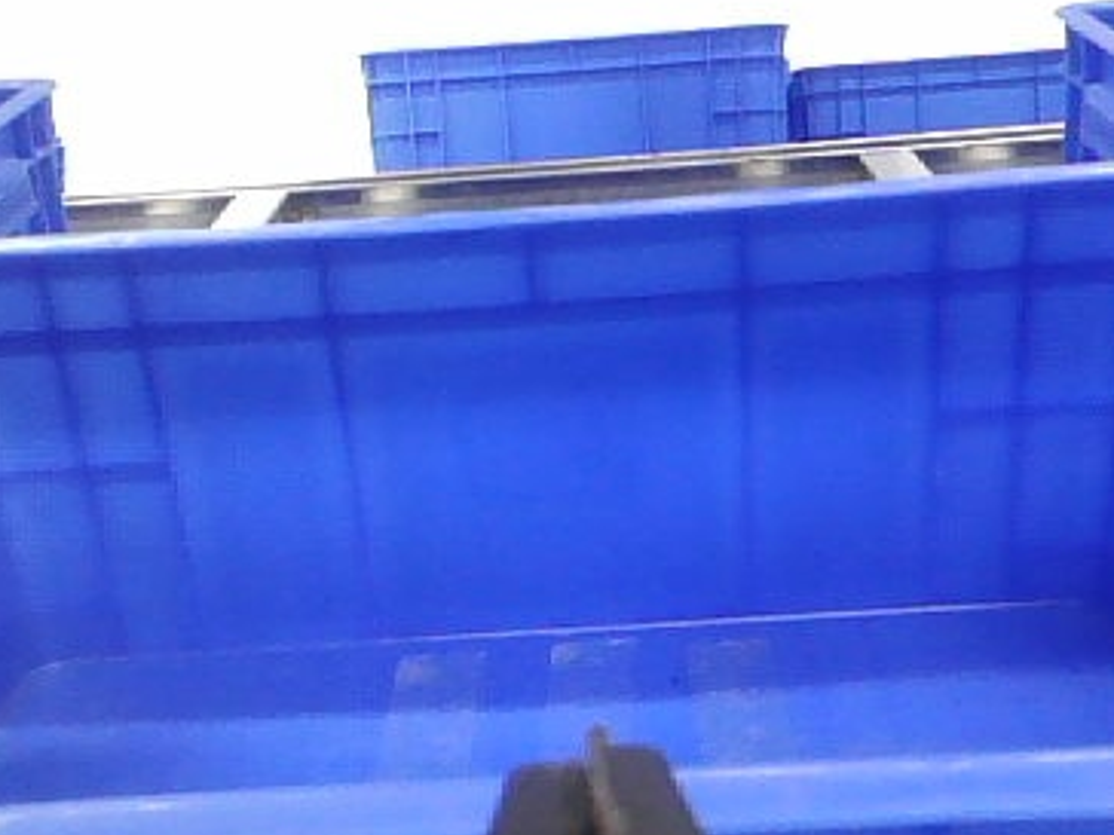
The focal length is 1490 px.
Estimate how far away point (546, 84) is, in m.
1.461
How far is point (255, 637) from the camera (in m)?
0.544
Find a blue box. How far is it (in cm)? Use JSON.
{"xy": [968, 93], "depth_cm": 173.4}
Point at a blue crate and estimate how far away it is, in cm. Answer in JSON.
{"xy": [702, 87], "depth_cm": 146.1}
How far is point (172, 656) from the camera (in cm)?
54.6
